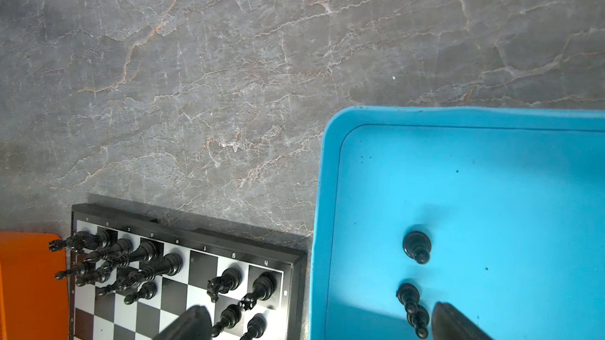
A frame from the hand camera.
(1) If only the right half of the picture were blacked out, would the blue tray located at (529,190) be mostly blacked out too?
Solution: Yes
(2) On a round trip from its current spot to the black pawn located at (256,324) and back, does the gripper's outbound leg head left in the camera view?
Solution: Yes
